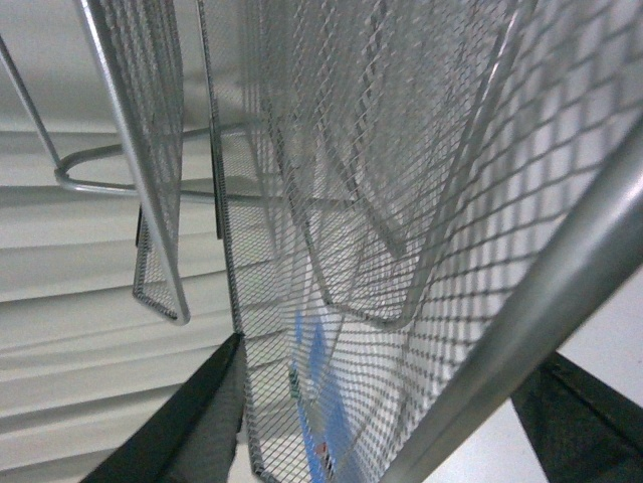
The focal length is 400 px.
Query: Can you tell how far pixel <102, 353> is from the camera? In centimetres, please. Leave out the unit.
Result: 68.3
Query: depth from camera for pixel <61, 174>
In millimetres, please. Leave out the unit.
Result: 330
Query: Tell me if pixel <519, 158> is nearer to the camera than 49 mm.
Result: no
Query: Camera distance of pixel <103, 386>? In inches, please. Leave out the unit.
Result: 29.4
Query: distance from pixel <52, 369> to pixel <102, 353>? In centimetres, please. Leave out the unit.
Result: 8.0
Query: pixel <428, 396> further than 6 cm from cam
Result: yes
